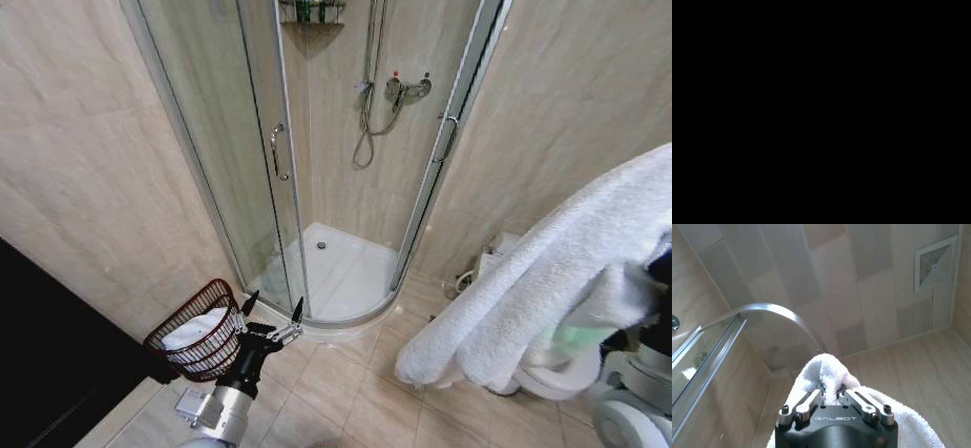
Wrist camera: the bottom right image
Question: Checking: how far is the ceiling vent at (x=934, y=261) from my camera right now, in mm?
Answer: 1237 mm

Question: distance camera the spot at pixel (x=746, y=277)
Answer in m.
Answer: 1.350 m

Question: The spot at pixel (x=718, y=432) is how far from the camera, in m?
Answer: 1.167 m

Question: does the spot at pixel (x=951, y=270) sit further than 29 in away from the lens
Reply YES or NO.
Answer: YES

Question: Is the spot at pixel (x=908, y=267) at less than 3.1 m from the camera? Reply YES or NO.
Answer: YES

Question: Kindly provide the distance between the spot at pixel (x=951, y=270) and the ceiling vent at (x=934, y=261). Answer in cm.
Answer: 16.8 cm

